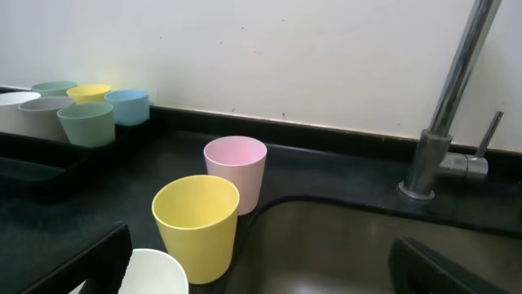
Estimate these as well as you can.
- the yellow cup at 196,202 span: 10.1 cm
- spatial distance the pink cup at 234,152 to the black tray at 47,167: 31.7 cm
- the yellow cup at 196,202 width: 6.7 cm
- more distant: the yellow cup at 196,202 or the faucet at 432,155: the faucet
